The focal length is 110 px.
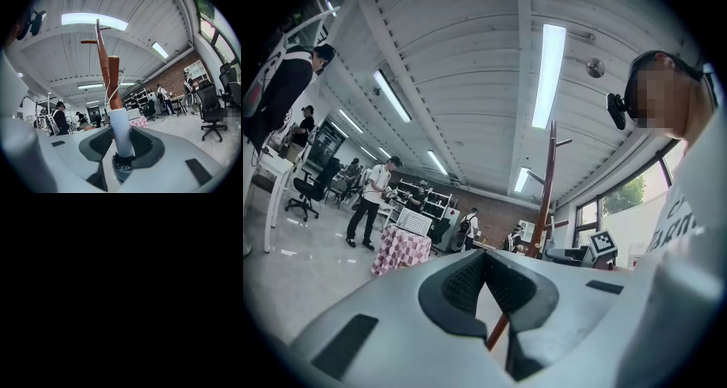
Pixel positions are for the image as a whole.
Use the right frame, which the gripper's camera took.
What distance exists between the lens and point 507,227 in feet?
13.450

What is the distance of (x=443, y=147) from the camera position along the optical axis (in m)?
3.006

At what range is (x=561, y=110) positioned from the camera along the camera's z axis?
1263mm

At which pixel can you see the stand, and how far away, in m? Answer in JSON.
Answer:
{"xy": [549, 182], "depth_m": 0.403}

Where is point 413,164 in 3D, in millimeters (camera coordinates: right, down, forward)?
(-3183, -1361, 4573)

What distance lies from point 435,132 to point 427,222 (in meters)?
2.222

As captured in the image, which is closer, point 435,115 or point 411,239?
point 411,239

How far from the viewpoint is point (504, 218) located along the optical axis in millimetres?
4237

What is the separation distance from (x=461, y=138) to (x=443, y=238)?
10.353ft

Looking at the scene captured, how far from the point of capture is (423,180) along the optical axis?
15.006 ft

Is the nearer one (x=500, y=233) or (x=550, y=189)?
(x=550, y=189)

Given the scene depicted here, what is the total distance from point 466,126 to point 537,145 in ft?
5.028

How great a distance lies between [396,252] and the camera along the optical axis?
41.50 inches

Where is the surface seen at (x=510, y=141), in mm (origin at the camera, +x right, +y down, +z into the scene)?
(534, -1100, 2218)

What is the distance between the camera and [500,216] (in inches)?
168.80

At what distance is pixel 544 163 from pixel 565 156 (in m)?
0.512

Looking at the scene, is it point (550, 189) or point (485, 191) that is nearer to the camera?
point (550, 189)

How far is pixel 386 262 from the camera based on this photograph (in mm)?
987
